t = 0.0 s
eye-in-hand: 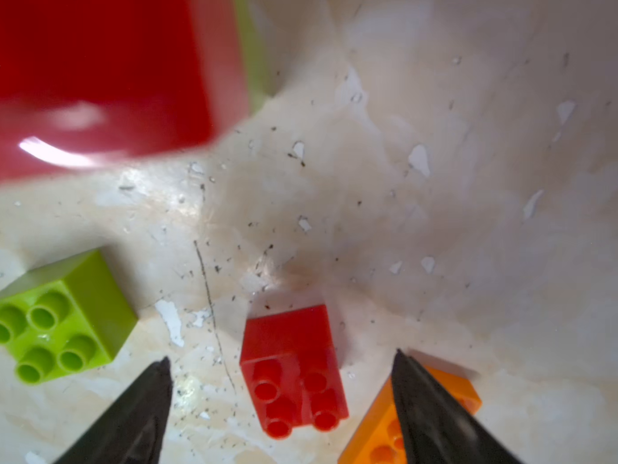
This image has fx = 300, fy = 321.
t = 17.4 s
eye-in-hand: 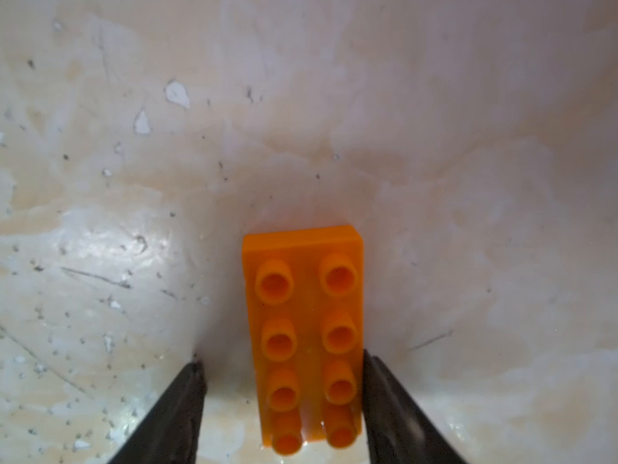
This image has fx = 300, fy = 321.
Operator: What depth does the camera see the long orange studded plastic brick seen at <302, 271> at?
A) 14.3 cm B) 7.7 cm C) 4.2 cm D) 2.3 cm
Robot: B)
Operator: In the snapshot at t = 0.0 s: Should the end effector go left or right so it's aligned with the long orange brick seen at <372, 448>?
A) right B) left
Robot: A)
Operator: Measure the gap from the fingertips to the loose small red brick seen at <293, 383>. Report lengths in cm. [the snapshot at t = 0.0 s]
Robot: 0.7 cm
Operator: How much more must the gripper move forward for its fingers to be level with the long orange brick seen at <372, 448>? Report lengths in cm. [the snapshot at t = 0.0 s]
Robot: 0.7 cm
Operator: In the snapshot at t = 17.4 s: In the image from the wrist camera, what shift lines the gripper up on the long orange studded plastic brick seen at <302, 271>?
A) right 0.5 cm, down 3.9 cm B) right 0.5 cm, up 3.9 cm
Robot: B)
